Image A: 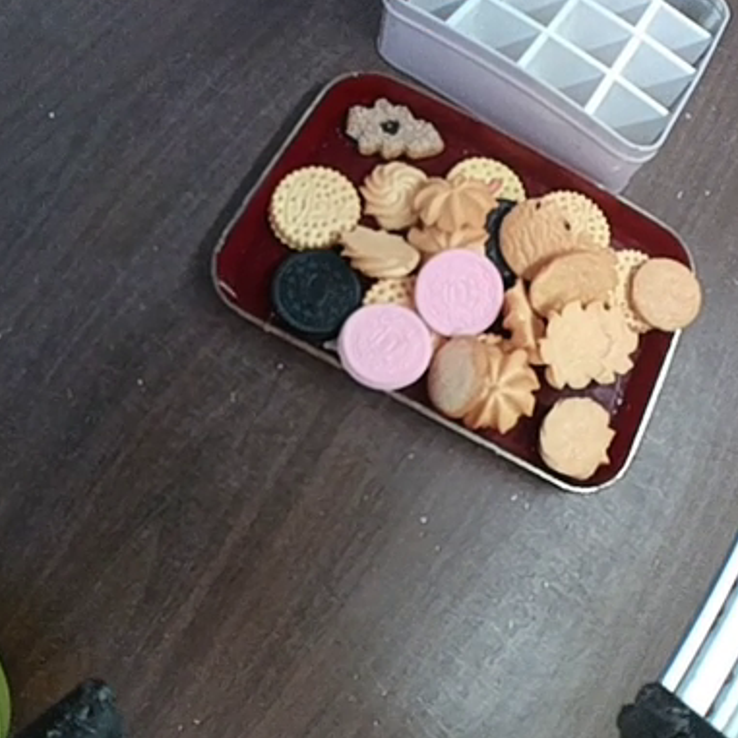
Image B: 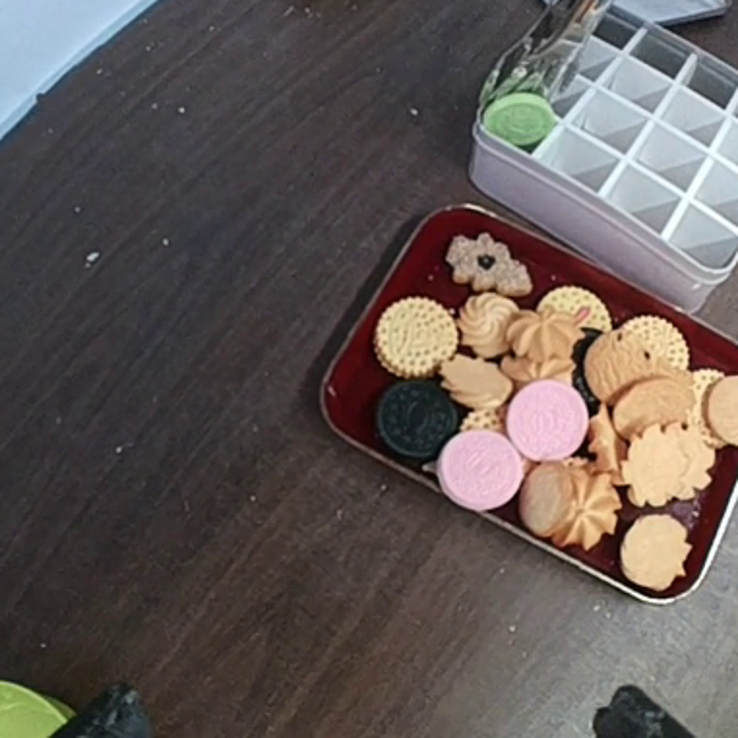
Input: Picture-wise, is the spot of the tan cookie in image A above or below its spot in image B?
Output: Above.
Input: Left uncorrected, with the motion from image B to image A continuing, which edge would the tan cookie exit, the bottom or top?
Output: Top.
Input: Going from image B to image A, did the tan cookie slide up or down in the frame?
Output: Up.
